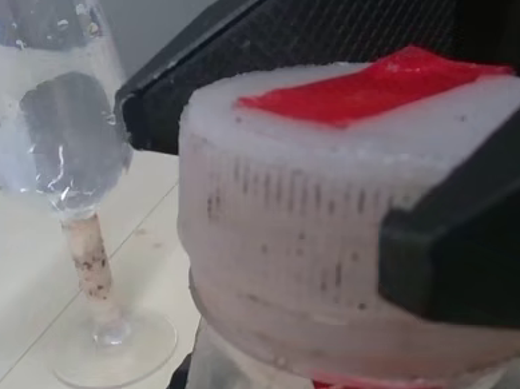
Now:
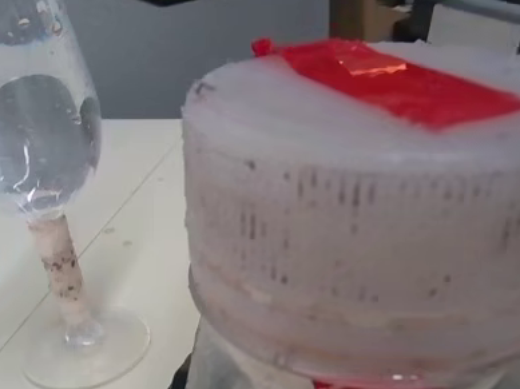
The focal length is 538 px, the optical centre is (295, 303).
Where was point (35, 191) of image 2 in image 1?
[68, 191]
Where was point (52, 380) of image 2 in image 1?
[80, 378]
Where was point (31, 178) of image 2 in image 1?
[65, 177]
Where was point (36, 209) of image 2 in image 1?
[69, 207]
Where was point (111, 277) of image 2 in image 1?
[141, 278]
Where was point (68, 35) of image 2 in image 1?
[105, 36]
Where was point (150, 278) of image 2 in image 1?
[179, 280]
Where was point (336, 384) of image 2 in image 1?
moved
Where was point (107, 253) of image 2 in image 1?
[137, 254]
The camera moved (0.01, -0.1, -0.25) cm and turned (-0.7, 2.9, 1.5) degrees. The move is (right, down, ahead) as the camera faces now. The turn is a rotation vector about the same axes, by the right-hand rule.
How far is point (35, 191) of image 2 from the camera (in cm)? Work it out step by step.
In image 1: (68, 191)
Lens distortion: small
Corrected for the turn = (68, 191) rotated by (0.7, -2.9, -1.5) degrees = (32, 188)
Disparity in x = 32 − 35 = -3 px, too small to triangulate
Depth ≈ 21.9 cm
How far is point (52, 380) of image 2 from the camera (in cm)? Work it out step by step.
In image 1: (80, 378)
Lens distortion: small
Corrected for the turn = (80, 378) rotated by (0.7, -2.9, -1.5) degrees = (50, 379)
Disparity in x = 50 − 52 = -2 px, too small to triangulate
Depth ≈ 27.4 cm
